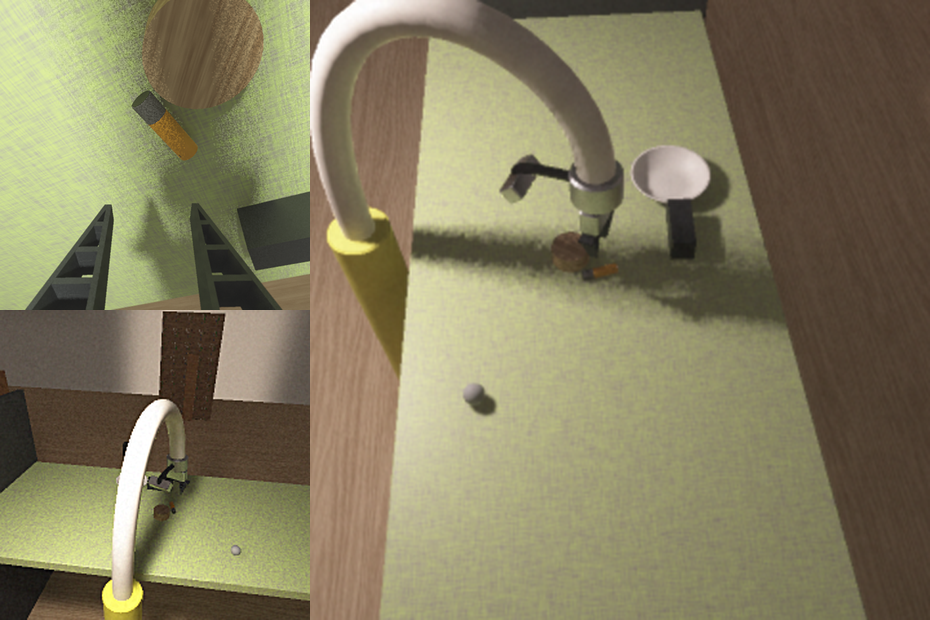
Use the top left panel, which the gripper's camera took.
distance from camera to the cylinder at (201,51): 119 mm
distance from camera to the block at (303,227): 193 mm
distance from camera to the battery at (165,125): 159 mm
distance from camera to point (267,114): 169 mm
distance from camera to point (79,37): 142 mm
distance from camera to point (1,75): 156 mm
